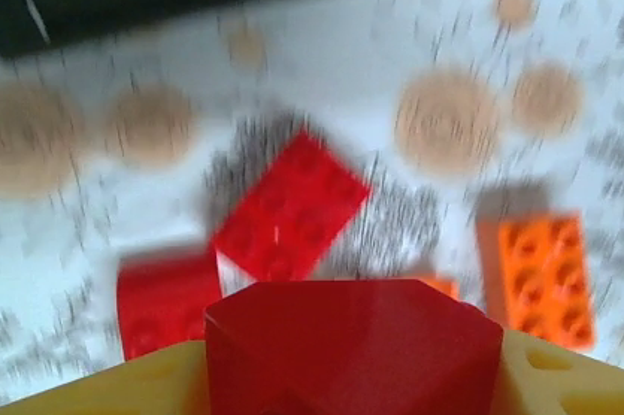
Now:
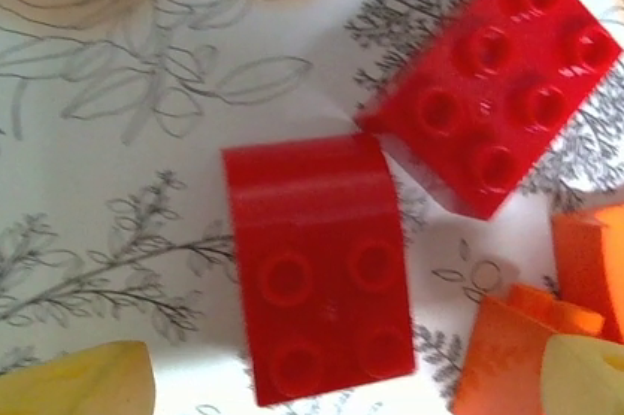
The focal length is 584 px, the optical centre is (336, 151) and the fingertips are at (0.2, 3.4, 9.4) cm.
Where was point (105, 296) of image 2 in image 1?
[52, 358]
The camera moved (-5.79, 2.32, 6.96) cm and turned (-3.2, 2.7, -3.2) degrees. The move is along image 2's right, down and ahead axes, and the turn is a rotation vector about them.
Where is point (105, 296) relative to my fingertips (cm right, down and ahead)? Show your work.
Match in image 1: (52, 358)
Lens distortion: small
With the camera's turn undone = (52, 358) rotated by (3.2, -2.7, 3.2) degrees = (12, 310)
Disparity in x = 12 − 105 = -93 px
Pixels from centre = 12 − 336 = -324 px
Depth = (focal length × move right − pixels from centre × move ahead) ÷ disparity = (584 × (-5.79) − (-324) × 6.96) ÷ (-93) = (-3381.36 − (-2255.04)) ÷ (-93) = -1126.32 ÷ (-93) = 12.1 cm
Right of the camera = (x − centre x) × depth ÷ focal length = (105 − 336) × 12.1 ÷ 584 = -4.8 cm
Down from the camera = (y − centre y) × depth ÷ focal length = (296 − 151) × 12.1 ÷ 584 = 3.0 cm
From the fingertips = (right, down, depth) − fingertips = (-4.8, 3.0, 12.1) − (0.2, 3.4, 9.4) = (-5.0, -0.4, 2.7) cm
Would the fingertips close on that exact spot? no
